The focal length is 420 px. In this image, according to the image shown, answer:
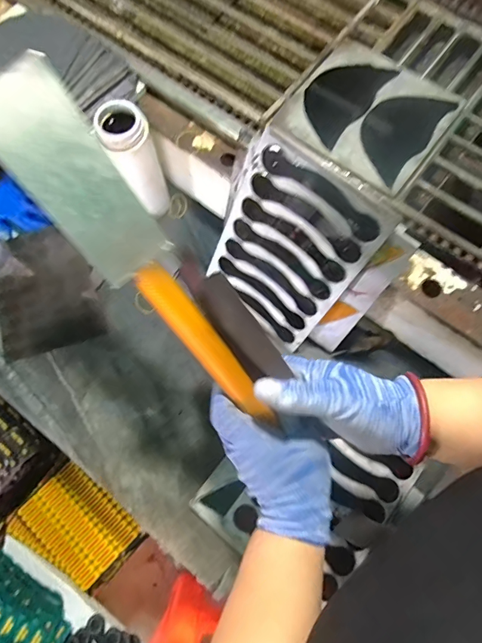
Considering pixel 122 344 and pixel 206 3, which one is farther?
pixel 206 3

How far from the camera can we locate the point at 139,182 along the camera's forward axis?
574 mm

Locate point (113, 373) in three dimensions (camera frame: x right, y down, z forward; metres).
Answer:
(-0.176, 0.072, 0.576)

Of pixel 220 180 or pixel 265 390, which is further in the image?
pixel 220 180

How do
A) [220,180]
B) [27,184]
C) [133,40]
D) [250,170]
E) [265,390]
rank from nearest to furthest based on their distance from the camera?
[265,390] → [27,184] → [250,170] → [220,180] → [133,40]

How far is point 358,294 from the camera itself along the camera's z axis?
48.6cm

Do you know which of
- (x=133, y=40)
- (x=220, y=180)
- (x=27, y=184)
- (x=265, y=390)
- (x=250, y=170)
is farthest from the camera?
(x=133, y=40)

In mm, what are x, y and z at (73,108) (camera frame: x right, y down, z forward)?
(-136, -173, 337)

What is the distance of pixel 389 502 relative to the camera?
1.681ft

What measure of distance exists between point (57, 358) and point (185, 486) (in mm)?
251

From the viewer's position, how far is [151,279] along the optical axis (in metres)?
0.316

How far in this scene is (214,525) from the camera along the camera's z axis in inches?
20.11

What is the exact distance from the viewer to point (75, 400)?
566 mm

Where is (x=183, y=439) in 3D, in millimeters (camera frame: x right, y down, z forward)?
(-76, 157, 550)

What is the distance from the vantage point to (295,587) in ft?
0.988

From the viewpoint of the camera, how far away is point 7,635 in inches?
23.58

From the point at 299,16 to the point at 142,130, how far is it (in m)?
0.365

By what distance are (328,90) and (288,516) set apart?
3.317 feet

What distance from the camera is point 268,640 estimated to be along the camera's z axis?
28.0cm

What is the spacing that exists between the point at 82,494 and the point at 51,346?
302mm

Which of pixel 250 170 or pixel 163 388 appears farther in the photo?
pixel 163 388

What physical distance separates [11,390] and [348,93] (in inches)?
38.24

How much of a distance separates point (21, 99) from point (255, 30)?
1.534ft
